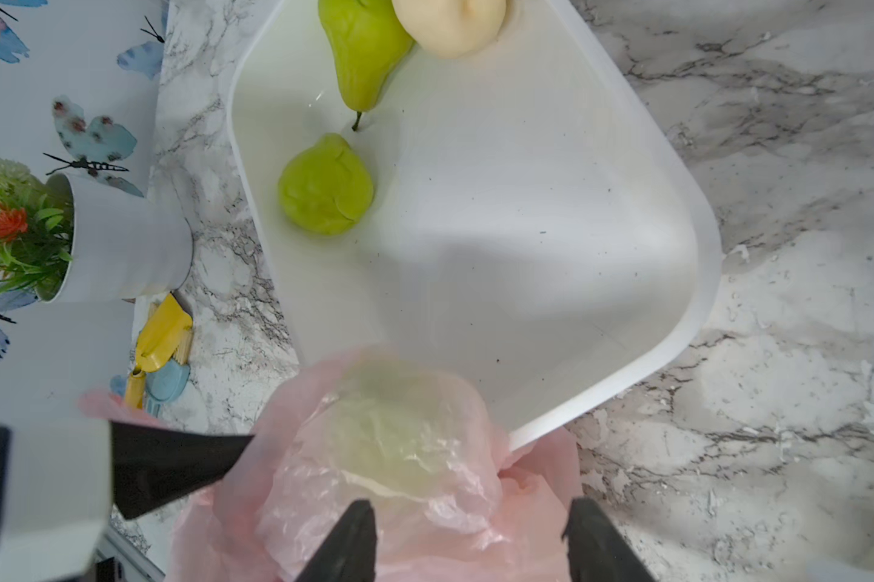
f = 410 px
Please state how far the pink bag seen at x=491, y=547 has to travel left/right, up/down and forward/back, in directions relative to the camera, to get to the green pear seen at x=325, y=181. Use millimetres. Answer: left 111, up 162, forward 157
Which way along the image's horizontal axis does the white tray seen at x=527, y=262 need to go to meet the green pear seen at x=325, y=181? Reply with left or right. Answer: left
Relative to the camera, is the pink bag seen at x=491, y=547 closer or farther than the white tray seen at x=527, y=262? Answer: closer
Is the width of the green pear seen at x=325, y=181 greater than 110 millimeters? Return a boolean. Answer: False
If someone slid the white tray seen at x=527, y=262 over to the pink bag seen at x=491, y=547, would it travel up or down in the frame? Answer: down
